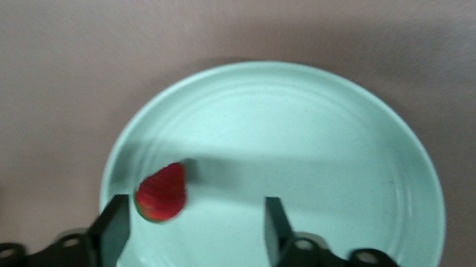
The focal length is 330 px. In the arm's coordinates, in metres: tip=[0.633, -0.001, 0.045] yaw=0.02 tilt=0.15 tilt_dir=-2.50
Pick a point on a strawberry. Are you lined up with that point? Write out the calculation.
Strawberry: at (161, 194)
Going straight down, the gripper lands at: (210, 180)
Offset right in the picture ≈ -0.023 m
Offset up in the picture ≈ 0.006 m (measured in the arm's xy plane; from this camera angle, the point appears below the landing spot)
Picture right, in the arm's axes = (cos(yaw), sin(yaw)) = (cos(0.02), sin(0.02)) = (1.000, 0.020)
Picture up, in the arm's axes = (-sin(yaw), cos(yaw)) = (-0.020, 1.000)
Move = offset right × picture right + offset up × picture up = -0.023 × (1.000, 0.020) + 0.006 × (-0.020, 1.000) = (-0.023, 0.006) m
Target = tip + move = (0.633, -0.001) + (-0.023, 0.006) = (0.610, 0.005) m
Length of the move = √((-0.023)² + 0.006²) = 0.024 m
Lined up (within 0.02 m)? 0.024 ≥ 0.02, so no
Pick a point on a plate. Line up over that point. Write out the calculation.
Plate: at (293, 133)
Going straight down, the gripper lands at: (210, 180)
Offset right in the picture ≈ 0.053 m
Offset up in the picture ≈ 0.034 m
Picture right, in the arm's axes = (cos(yaw), sin(yaw)) = (cos(0.02), sin(0.02)) = (1.000, 0.020)
Picture up, in the arm's axes = (-sin(yaw), cos(yaw)) = (-0.020, 1.000)
Move = offset right × picture right + offset up × picture up = 0.053 × (1.000, 0.020) + 0.034 × (-0.020, 1.000) = (0.052, 0.035) m
Target = tip + move = (0.633, -0.001) + (0.052, 0.035) = (0.685, 0.034) m
Length of the move = √(0.052² + 0.035²) = 0.063 m
Lined up before moving (within 0.02 m)? 0.063 ≥ 0.02, so no
